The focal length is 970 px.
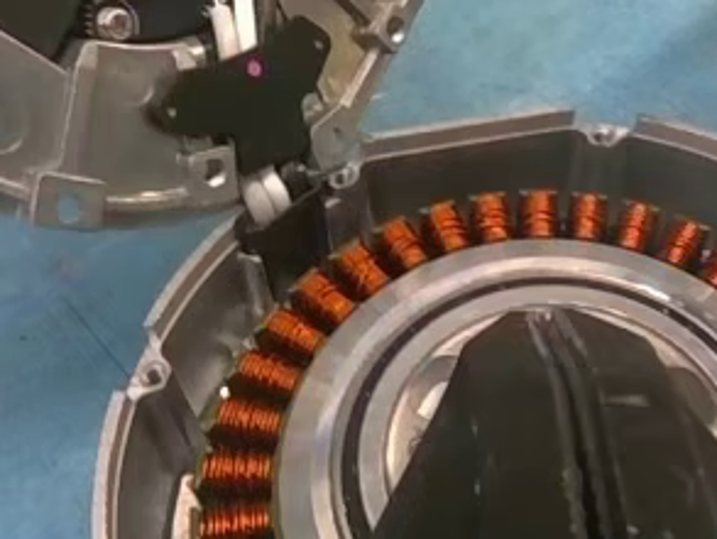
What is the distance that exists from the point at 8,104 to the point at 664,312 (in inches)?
3.02

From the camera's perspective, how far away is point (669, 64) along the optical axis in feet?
0.591

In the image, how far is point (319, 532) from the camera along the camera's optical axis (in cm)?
10.3

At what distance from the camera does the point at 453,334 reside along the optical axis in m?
0.114

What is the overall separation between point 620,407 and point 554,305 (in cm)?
4.2

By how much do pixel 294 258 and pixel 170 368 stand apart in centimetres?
2.3

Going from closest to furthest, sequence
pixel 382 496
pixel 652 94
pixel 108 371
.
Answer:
pixel 382 496 → pixel 108 371 → pixel 652 94

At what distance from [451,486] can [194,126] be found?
0.191 ft

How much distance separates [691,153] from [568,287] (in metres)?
0.026

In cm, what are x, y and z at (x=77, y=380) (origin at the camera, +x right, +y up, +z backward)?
(-4.1, -1.7, -14.8)

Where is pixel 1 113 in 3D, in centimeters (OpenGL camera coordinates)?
(-3.6, 1.6, -10.2)

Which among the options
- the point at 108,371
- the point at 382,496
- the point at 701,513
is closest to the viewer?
the point at 701,513

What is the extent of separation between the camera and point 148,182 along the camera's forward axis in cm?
11.2

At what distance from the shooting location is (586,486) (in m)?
0.068

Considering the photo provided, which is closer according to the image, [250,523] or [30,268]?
[250,523]

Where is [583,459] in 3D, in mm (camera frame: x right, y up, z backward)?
(17, -14, -70)

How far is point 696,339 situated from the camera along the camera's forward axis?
11.1 cm

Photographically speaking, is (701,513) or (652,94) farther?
(652,94)

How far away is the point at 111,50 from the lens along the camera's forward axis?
0.108 meters

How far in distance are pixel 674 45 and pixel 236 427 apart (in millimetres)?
121

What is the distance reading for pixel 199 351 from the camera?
0.117 meters

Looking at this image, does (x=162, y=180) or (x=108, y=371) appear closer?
(x=162, y=180)

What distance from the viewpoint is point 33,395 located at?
0.483 feet
